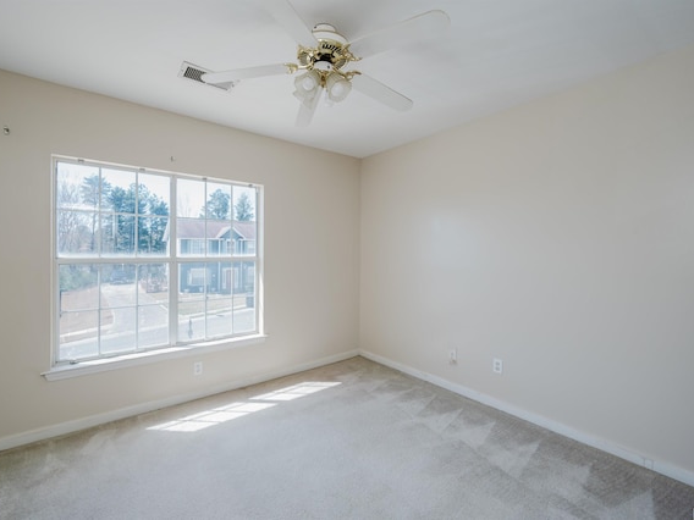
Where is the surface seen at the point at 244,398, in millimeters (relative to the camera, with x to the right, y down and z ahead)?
(-954, 1288, 3065)

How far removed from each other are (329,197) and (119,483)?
3.17 m

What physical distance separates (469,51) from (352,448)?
105 inches

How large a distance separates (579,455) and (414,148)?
2986mm

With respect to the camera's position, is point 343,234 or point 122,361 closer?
point 122,361

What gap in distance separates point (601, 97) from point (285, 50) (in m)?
2.18

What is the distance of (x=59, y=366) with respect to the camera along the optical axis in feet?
7.91

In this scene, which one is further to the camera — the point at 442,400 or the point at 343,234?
the point at 343,234

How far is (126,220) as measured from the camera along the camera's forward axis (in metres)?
2.75

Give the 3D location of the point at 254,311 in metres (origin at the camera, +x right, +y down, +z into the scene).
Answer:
(-0.99, 0.56, 3.53)

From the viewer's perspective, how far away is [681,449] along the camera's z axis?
2.10 metres

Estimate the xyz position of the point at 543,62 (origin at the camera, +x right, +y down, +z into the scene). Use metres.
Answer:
(1.25, -1.27, 2.20)

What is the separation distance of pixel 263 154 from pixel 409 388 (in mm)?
2815

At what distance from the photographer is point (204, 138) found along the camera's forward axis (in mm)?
3060

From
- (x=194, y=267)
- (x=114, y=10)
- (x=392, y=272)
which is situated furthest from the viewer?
(x=392, y=272)

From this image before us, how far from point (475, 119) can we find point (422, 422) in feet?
8.78

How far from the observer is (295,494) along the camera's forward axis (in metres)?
1.87

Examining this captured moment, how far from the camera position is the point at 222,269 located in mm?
3305

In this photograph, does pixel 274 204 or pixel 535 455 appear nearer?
pixel 535 455

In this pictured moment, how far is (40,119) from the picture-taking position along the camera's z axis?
90.8 inches

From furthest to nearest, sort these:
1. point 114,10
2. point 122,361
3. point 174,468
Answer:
point 122,361, point 174,468, point 114,10

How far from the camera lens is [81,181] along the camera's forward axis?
254cm

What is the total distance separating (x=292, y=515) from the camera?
1717 millimetres
